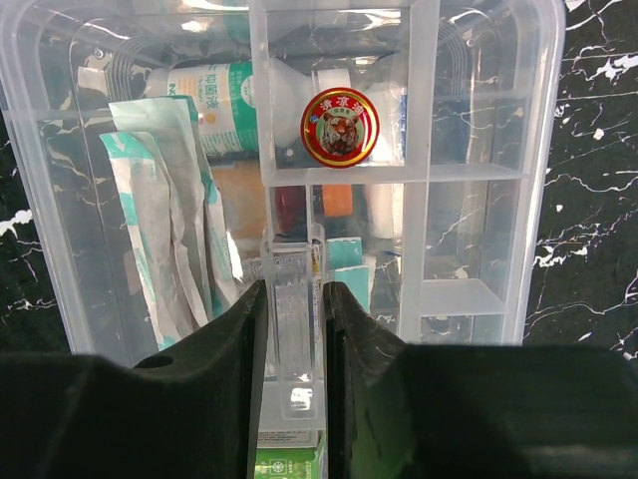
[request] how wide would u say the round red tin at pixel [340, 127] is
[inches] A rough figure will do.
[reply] 1
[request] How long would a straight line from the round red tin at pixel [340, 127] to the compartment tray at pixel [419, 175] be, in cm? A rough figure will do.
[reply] 3
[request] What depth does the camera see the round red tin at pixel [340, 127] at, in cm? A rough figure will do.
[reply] 13
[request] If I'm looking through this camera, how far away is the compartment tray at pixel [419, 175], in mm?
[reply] 130
